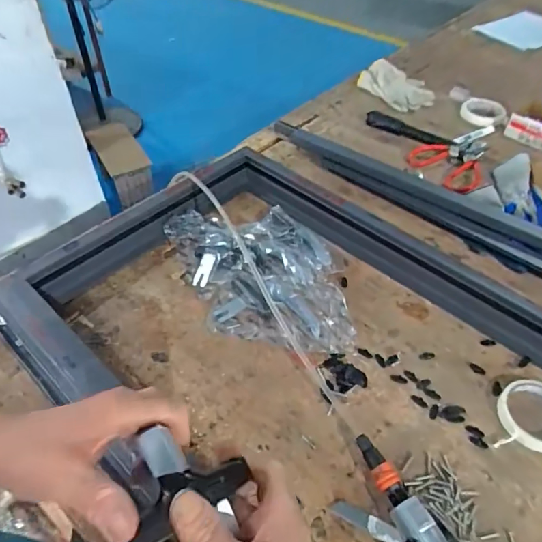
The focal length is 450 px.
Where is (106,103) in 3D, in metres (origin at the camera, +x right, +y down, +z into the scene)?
(-0.956, -0.976, 2.608)

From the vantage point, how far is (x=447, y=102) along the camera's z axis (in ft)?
3.623

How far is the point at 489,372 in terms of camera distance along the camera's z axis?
622 mm

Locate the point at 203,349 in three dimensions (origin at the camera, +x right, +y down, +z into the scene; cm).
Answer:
(-10.0, 11.6, 65.6)

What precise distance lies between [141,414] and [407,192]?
2.273ft

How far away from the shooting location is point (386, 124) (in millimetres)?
1022

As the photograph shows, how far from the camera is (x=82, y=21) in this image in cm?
216.0

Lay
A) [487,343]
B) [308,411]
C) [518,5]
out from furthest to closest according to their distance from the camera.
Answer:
[518,5], [487,343], [308,411]

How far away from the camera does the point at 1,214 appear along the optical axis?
1.533m

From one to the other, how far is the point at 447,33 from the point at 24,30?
1.284 m

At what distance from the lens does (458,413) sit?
1.911 ft

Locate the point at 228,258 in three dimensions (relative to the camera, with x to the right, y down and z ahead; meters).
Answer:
(-0.067, -0.020, 0.707)

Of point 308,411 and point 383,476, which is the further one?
point 308,411

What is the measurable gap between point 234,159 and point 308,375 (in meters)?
0.437

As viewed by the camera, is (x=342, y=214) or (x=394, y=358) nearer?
(x=394, y=358)

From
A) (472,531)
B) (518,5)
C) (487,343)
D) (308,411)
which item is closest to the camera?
(472,531)

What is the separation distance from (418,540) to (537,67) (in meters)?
1.312

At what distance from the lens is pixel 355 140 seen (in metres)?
1.030

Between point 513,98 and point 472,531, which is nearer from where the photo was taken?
point 472,531

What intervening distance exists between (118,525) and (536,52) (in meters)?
1.549

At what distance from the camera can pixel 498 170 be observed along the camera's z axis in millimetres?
917

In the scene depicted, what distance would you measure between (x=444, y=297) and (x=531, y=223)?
0.221 m

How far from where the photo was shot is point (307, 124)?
1.059 meters
